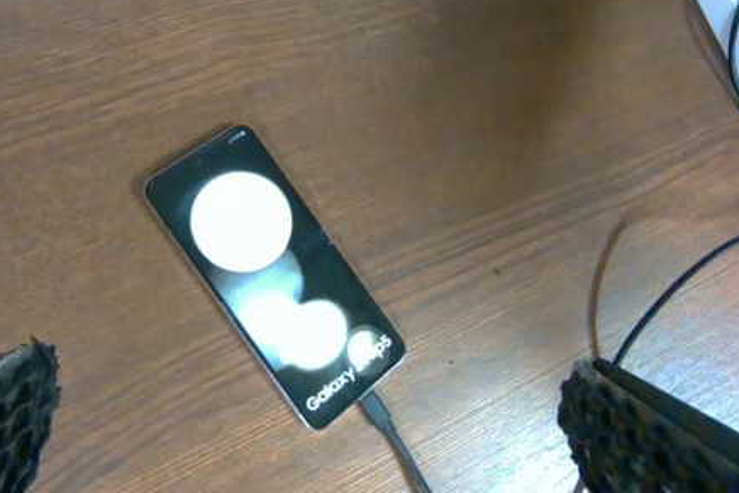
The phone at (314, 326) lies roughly 21.8 cm from the fingertips.
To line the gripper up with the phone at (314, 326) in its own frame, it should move 0.3 cm left and 13.3 cm down.
